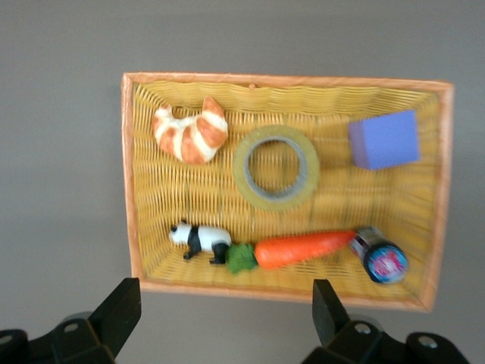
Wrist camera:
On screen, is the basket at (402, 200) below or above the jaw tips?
above

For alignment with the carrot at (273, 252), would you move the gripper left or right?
right

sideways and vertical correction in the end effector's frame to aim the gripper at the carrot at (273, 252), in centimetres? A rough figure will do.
right by 5 centimetres and down by 5 centimetres

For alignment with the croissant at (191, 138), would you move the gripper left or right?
left

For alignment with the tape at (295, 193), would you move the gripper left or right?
right

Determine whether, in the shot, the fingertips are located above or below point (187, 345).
above

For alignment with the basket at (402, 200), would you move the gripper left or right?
right

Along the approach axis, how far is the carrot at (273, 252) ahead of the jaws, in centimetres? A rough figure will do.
24 centimetres

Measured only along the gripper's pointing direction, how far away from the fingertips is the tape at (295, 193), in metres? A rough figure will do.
0.22 metres

